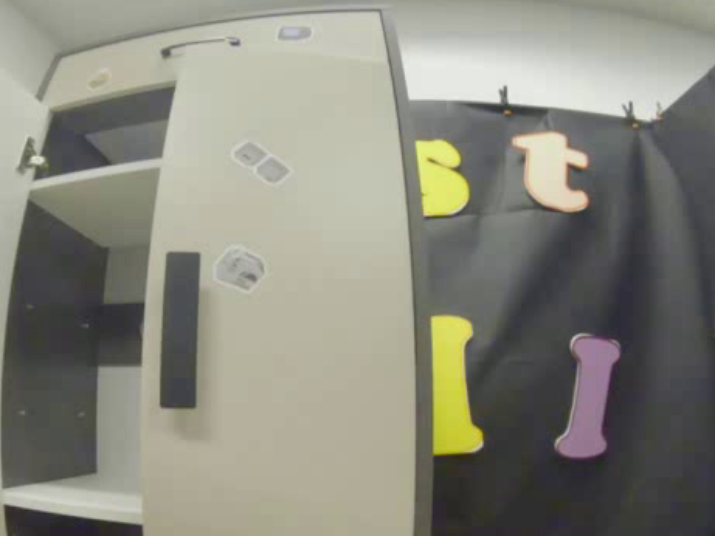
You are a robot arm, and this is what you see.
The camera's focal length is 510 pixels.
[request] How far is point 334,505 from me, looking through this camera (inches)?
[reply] 15.8
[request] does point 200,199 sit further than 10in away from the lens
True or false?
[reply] True.
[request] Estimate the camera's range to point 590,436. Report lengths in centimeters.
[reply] 94.4
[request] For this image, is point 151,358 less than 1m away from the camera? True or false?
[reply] True.
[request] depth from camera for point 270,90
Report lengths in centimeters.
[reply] 54.9
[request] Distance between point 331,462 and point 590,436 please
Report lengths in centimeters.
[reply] 77.8
